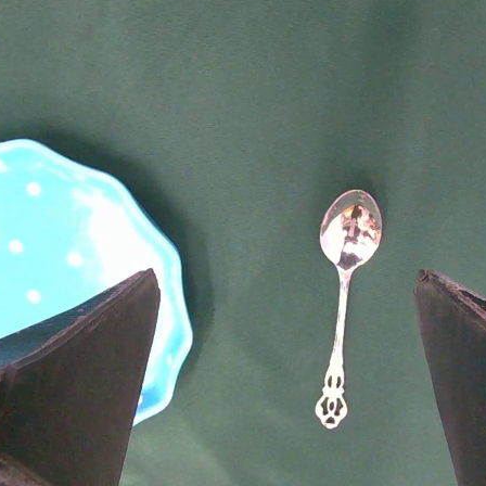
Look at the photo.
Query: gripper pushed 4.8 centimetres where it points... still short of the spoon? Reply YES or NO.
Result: YES
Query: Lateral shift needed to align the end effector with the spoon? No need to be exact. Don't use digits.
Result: right: three centimetres
